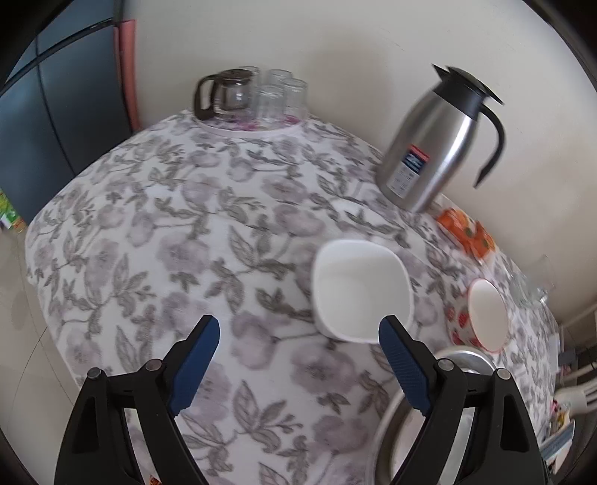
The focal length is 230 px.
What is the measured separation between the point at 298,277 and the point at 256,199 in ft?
0.434

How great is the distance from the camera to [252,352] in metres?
0.225

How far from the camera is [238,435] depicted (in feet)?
0.578

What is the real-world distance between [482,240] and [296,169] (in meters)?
0.381

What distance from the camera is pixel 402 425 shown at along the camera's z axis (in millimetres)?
156

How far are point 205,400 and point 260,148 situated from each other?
0.409 m

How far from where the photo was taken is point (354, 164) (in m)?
0.423

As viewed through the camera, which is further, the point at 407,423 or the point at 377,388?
the point at 377,388

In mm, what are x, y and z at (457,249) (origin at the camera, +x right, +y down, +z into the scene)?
(307, -15, 362)

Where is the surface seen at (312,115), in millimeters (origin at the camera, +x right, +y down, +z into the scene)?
(37, -364, 510)

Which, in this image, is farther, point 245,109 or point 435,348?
point 245,109

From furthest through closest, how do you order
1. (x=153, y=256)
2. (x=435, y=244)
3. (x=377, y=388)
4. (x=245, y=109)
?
(x=245, y=109) > (x=435, y=244) > (x=153, y=256) > (x=377, y=388)

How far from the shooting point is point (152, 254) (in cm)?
25.5

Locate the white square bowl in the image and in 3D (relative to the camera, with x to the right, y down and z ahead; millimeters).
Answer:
(360, 289), at (80, 41, 283)

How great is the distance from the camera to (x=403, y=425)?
156 mm

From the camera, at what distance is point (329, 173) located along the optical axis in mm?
392

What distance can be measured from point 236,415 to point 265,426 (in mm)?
33

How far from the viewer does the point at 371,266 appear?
10.42 inches
